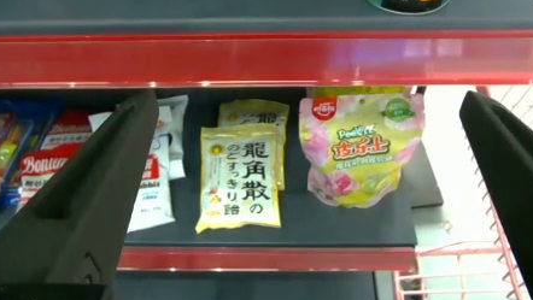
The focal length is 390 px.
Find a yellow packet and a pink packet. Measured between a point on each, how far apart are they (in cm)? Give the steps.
Yellow packet: at (240, 177), depth ≈ 70.6 cm
Pink packet: at (362, 146), depth ≈ 59.3 cm
Difference across the image ≈ 20.6 cm
Depth difference = 70.6 - 59.3 = 11.3 cm
Total distance = √(difference across the image² + depth difference²) = √(20.6² + 11.3²) = 23.5 cm
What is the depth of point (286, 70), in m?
0.300
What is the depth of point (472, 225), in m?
1.241
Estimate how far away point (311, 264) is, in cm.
68.1
